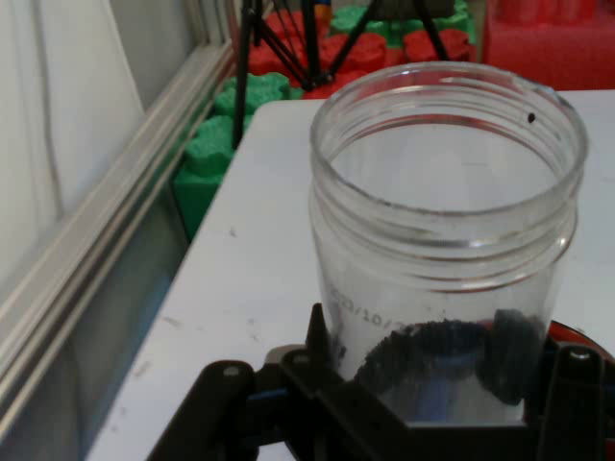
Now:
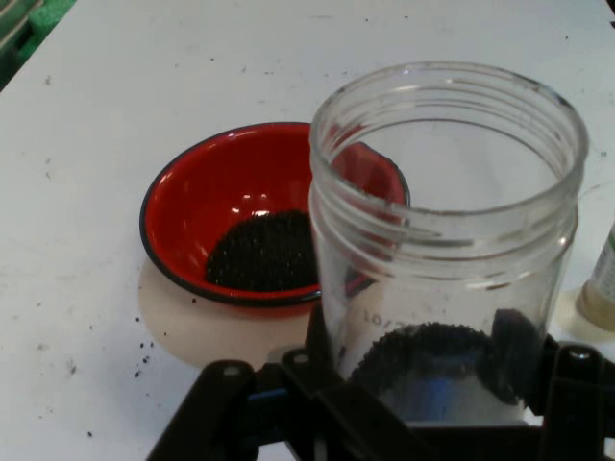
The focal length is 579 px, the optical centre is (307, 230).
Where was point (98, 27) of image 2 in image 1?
[265, 173]
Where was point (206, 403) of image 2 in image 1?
on the gripper
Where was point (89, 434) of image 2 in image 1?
out of view
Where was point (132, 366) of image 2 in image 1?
out of view
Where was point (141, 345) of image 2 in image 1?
out of view
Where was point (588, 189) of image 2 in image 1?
out of view
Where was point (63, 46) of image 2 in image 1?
[239, 194]
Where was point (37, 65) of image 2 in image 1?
[220, 215]
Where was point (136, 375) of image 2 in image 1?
out of view
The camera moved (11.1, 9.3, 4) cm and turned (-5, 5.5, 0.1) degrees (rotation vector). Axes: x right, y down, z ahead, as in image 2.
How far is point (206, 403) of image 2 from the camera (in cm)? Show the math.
Same point in image 1: it moves with the camera, so can't triangulate
Depth by eye ≈ 12.3 cm
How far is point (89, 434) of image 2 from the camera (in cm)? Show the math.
Same point in image 1: out of view, so can't triangulate
Depth by eye ≈ 30.8 cm
